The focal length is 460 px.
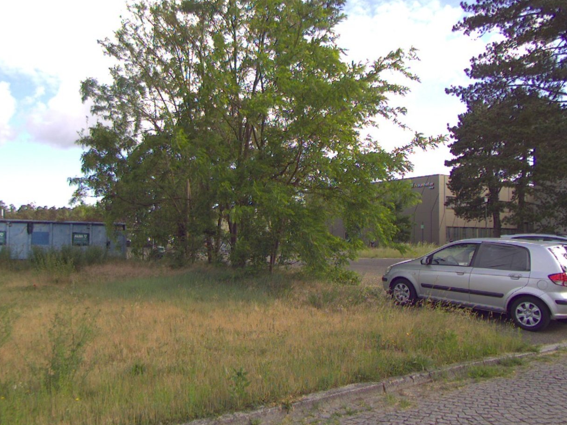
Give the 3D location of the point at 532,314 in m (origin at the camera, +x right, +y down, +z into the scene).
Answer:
(4.14, 1.67, 8.33)

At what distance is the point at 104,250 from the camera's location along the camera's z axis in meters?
16.2

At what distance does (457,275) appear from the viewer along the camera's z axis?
9309 millimetres

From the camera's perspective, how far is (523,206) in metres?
50.2

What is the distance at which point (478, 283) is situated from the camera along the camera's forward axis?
892cm

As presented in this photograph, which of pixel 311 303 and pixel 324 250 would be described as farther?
pixel 324 250

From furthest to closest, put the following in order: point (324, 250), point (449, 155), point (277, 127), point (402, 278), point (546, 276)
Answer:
point (449, 155) → point (324, 250) → point (277, 127) → point (402, 278) → point (546, 276)

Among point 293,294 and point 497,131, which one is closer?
point 293,294

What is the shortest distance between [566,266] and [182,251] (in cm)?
958

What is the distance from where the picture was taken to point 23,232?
15720mm

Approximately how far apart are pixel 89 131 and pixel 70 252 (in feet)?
15.1

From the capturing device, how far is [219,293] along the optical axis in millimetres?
9667

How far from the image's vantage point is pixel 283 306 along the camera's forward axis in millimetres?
8940

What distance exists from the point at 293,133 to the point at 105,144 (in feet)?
22.5

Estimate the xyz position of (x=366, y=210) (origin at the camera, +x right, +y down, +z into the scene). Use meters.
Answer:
(1.86, -0.04, 11.00)

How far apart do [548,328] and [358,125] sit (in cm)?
559

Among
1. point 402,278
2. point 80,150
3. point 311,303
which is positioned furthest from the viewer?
point 80,150

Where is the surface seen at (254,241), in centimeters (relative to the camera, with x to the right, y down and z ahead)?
(-80, 77, 1238)

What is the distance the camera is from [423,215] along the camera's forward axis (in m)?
68.0

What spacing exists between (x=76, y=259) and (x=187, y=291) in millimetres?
6563

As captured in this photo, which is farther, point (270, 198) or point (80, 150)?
point (80, 150)

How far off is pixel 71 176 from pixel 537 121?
20.7 metres

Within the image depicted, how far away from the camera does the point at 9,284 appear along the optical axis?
10616 mm
